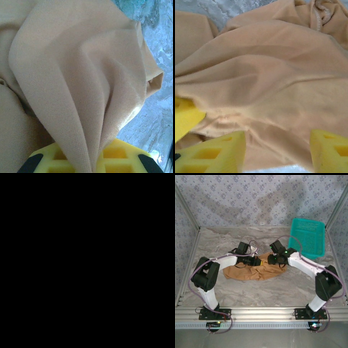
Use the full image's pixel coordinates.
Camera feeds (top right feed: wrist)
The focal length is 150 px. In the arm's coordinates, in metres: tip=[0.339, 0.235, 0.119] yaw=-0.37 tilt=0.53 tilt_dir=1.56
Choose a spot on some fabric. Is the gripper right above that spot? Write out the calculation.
Fabric: pixel (287, 76)
Going straight down, the gripper lands at: (287, 121)
Error right in the image ≈ 0.003 m
Error up in the image ≈ 0.040 m
Image right, in the arm's axes = (cos(yaw), sin(yaw)) = (cos(-0.37), sin(-0.37)) = (0.932, -0.362)
Image up, in the arm's axes = (-sin(yaw), cos(yaw)) = (0.362, 0.932)
Move = error right * image right + error up * image up = 0.003 * (0.932, -0.362) + 0.040 * (0.362, 0.932) = (0.017, 0.036) m
New position = tip + move = (0.339, 0.235) + (0.017, 0.036) = (0.356, 0.271) m
Distance to move = sqrt(0.017^2 + 0.036^2) = 0.040 m
Lined up (within 0.02 m)? 0.040 >= 0.02, so no
